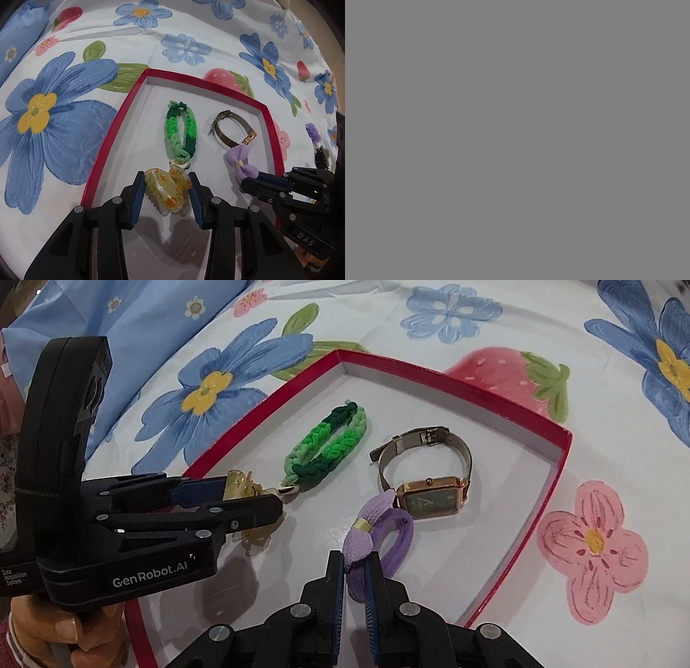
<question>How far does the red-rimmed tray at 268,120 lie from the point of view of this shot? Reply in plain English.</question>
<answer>The red-rimmed tray at 268,120 sits 0.168 metres from the camera.</answer>
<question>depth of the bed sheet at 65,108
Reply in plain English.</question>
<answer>The range from the camera to the bed sheet at 65,108 is 0.134 metres.</answer>
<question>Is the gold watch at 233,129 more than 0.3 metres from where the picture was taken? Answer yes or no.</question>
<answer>No.</answer>
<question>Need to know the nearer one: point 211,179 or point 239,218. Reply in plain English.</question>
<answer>For point 211,179 versus point 239,218, closer to the camera is point 239,218.</answer>
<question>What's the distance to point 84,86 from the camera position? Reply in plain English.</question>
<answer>Measured from the camera, point 84,86 is 0.152 metres away.</answer>
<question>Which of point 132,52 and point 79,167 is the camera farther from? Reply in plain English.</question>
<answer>Of point 132,52 and point 79,167, the camera is farther from point 132,52.</answer>
